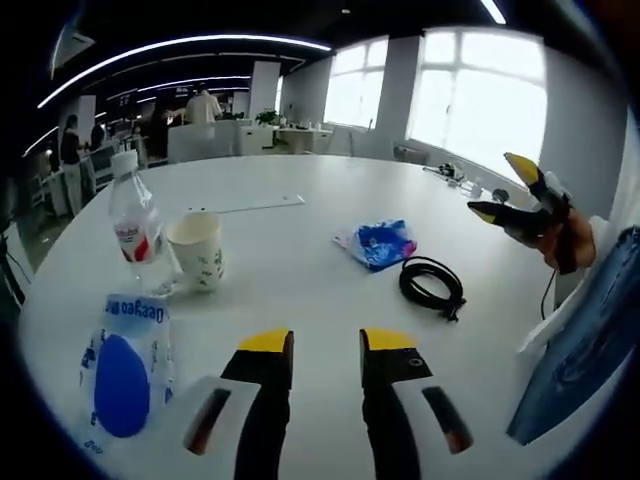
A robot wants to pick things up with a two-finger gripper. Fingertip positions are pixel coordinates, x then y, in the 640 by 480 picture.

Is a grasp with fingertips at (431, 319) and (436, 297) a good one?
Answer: Yes

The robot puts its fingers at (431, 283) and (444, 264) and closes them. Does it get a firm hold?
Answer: Yes

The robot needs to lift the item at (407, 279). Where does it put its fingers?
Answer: [[407, 307], [424, 285]]

